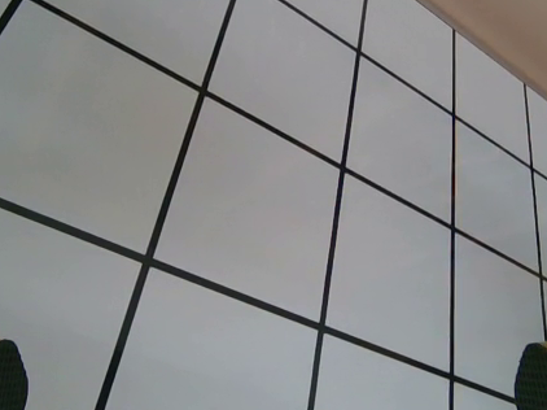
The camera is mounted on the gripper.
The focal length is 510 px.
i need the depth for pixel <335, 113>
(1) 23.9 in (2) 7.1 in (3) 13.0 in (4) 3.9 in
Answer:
3
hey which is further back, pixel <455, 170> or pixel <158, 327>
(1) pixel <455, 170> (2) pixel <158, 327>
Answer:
1
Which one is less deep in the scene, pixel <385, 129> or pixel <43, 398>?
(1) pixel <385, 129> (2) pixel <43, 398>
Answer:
2
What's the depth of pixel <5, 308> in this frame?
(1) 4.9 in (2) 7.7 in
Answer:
2
